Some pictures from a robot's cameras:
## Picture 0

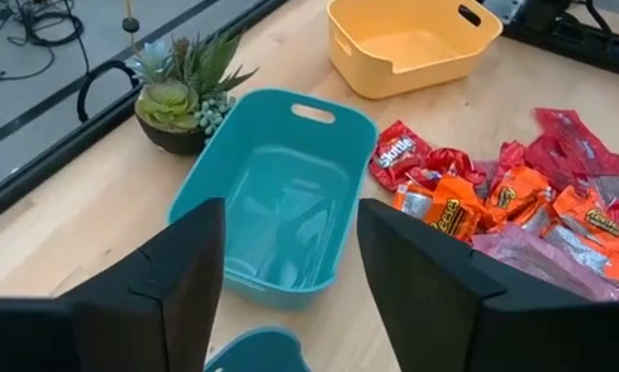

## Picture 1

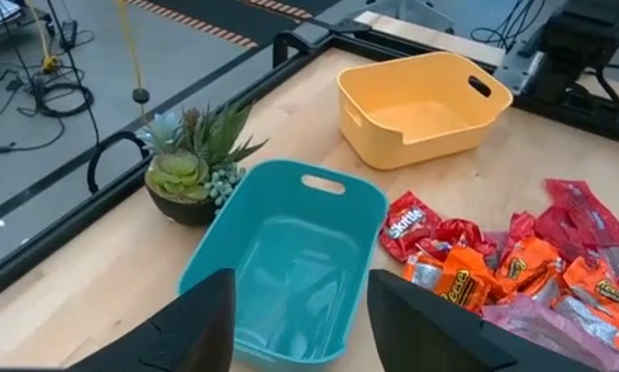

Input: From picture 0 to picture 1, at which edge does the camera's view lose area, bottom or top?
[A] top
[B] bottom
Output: [B]
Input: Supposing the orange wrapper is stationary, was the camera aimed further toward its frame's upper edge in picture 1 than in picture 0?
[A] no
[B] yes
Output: [B]
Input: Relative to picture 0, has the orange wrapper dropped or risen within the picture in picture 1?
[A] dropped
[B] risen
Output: [A]
